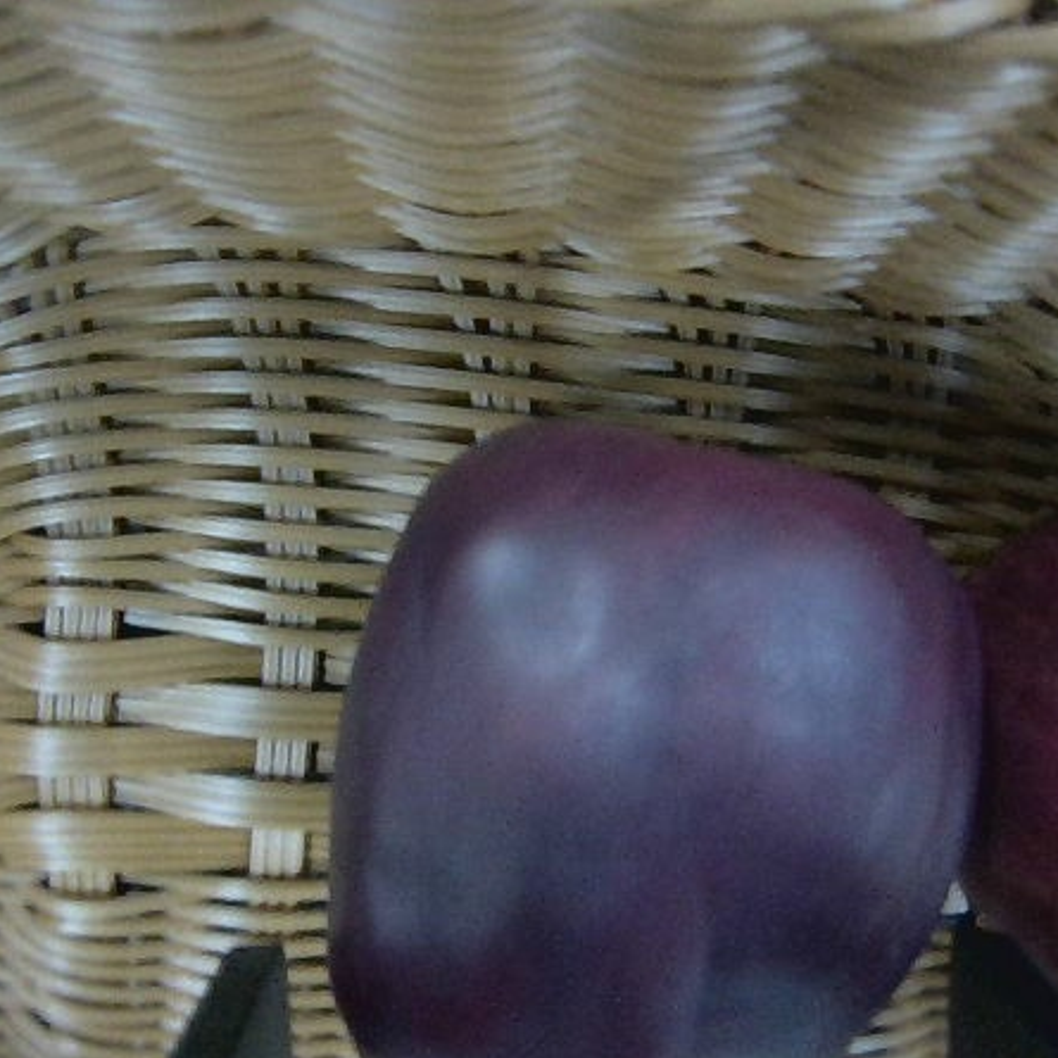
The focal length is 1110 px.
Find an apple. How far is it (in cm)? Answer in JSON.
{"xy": [659, 759], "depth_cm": 11.6}
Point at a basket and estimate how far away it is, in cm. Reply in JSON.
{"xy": [153, 288], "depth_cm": 16.4}
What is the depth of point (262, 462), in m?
0.17
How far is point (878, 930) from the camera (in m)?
0.12
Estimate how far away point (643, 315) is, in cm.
17.1
